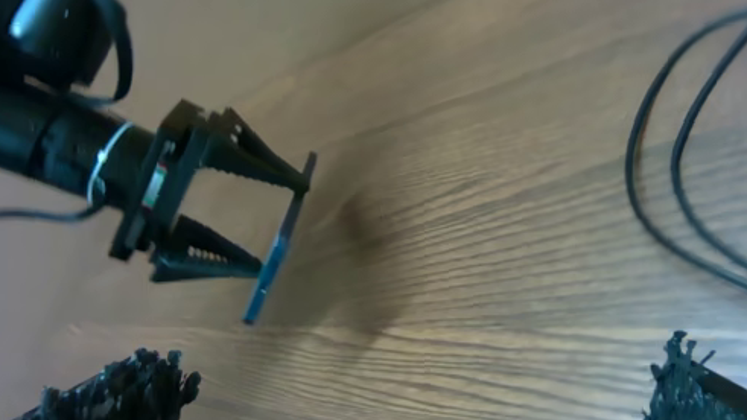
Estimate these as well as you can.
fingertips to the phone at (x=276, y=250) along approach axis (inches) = 7.6
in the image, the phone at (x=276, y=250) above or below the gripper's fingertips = above
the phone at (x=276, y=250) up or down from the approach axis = down
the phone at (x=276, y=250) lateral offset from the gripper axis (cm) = left 9.1
